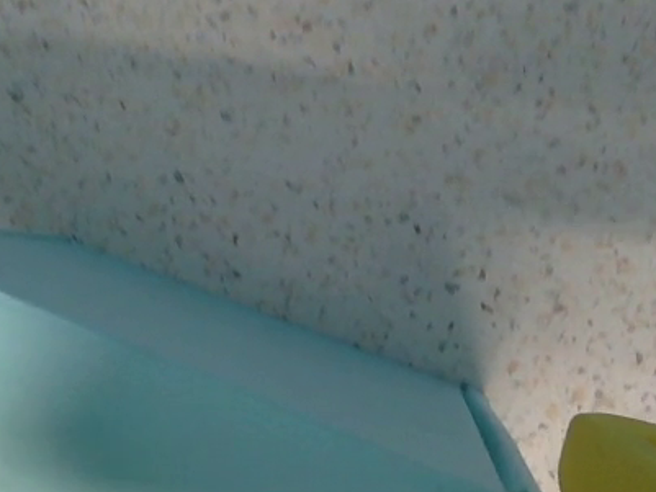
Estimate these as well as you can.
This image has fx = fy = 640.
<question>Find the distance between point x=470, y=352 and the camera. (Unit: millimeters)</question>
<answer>207 millimeters.</answer>
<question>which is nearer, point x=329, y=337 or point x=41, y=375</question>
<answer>It looks like point x=41, y=375 is nearer.</answer>
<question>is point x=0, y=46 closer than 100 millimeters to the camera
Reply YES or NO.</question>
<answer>NO.</answer>
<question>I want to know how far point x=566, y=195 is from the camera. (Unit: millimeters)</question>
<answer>Close to 203 millimeters.</answer>
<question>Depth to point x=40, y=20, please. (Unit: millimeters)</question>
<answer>Its depth is about 224 millimeters.</answer>
